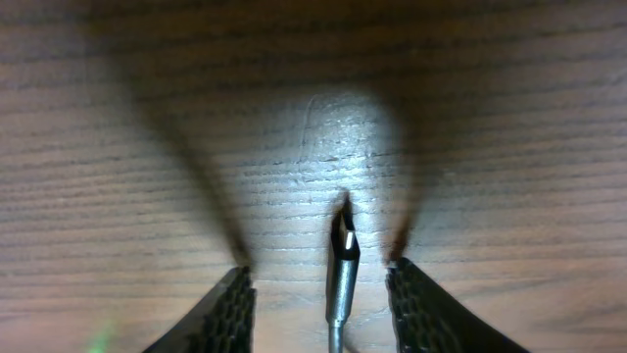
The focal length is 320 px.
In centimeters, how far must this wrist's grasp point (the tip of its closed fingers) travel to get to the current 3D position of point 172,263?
4.2

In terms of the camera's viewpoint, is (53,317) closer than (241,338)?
No

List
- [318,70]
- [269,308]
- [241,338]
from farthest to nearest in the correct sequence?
1. [269,308]
2. [241,338]
3. [318,70]

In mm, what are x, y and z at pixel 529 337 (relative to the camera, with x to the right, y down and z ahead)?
(101, 75, 145)

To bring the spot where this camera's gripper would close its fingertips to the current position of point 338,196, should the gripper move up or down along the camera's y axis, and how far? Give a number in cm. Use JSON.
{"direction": "up", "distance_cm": 3.0}

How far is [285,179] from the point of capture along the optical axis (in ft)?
0.236

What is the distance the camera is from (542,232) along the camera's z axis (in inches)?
3.46

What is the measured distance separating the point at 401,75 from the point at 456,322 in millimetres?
48

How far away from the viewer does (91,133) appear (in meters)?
0.062

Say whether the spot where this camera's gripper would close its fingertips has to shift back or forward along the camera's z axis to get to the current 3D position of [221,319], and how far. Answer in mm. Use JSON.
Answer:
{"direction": "back", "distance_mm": 18}

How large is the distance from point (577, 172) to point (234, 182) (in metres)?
0.078

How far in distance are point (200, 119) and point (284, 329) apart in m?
0.106

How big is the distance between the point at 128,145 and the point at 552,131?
86 millimetres

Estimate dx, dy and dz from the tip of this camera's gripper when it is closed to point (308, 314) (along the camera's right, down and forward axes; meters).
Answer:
(-0.001, 0.019, 0.028)

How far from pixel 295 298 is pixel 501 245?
6.8 cm

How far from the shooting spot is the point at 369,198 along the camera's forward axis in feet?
0.251

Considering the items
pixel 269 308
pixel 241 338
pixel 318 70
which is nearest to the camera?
pixel 318 70

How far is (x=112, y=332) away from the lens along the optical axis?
133 mm

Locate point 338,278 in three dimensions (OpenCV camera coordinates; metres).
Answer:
(0.007, 0.027, 0.084)

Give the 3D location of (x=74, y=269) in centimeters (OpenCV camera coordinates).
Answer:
(-7.3, 2.9, 9.7)

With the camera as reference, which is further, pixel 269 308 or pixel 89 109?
pixel 269 308

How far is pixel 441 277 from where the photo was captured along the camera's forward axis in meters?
0.104

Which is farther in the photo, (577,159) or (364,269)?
(364,269)

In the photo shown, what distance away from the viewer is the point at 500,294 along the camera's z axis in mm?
114

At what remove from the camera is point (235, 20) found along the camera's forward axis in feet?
0.158

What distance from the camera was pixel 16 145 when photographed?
0.063m
